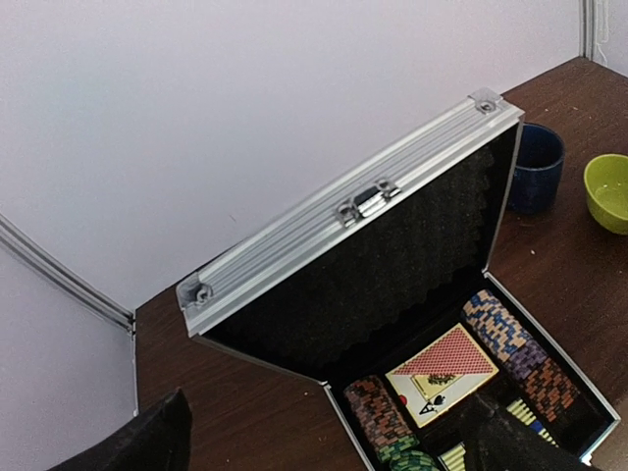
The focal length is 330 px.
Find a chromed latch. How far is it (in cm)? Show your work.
Location: (367, 203)
Edge pixels: (339, 220), (395, 185)
Size in the image = √((395 − 339)² + (220 − 185)²) = 66 px
Actual size ≈ 2.9 cm
Distance from the camera = focal length × actual size ÷ size in the image = 330 × 2.9 ÷ 66 = 14.5 cm
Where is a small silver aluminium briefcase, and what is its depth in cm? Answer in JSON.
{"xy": [367, 270], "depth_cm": 20.8}
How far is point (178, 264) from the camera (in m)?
0.545
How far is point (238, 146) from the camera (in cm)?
45.4
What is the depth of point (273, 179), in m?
0.507
